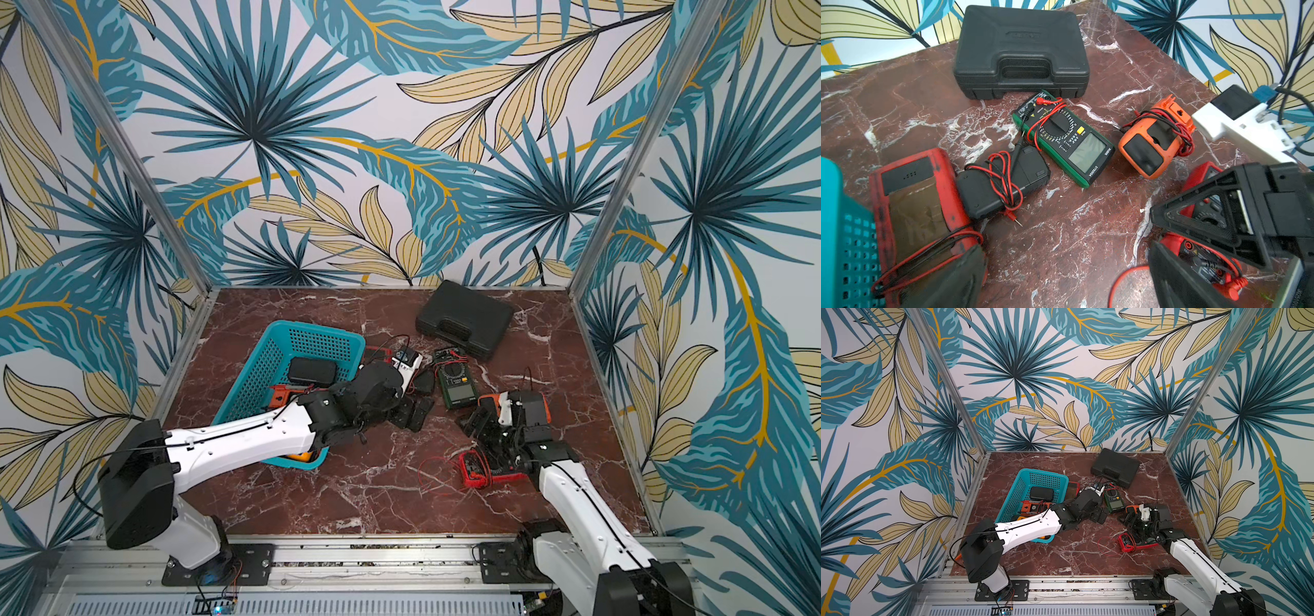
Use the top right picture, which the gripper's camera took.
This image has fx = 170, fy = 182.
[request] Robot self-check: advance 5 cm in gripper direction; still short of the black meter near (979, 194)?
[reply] yes
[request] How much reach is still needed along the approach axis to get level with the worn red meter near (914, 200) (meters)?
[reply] The forward distance from the fingertips along the tool axis to the worn red meter near (914, 200) is 0.102 m.
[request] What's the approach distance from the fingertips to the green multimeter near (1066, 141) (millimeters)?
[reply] The fingertips would draw level with the green multimeter near (1066, 141) after a forward move of 194 mm.
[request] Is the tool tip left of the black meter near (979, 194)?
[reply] no
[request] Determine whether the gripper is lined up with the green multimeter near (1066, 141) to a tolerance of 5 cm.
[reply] yes
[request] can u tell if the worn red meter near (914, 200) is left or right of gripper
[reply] To bring the tool in line with the worn red meter near (914, 200), nudge it left.
